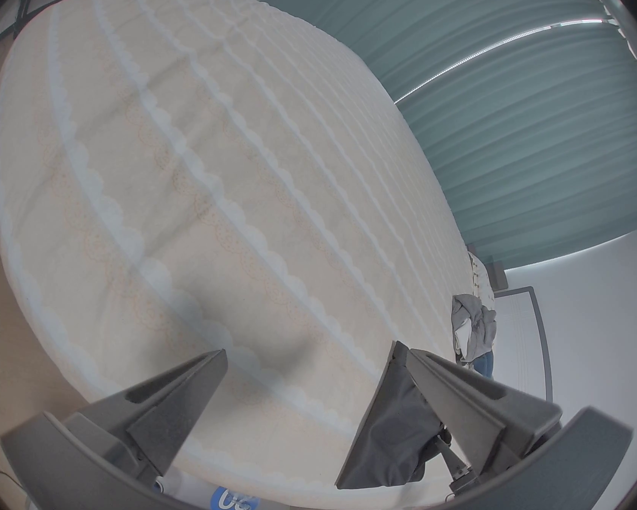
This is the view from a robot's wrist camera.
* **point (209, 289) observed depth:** 5 inches
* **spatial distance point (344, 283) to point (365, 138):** 14 inches
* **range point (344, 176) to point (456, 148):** 57 inches
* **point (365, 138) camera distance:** 16 inches
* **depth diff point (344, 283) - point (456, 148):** -36 inches
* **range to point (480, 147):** 41 inches
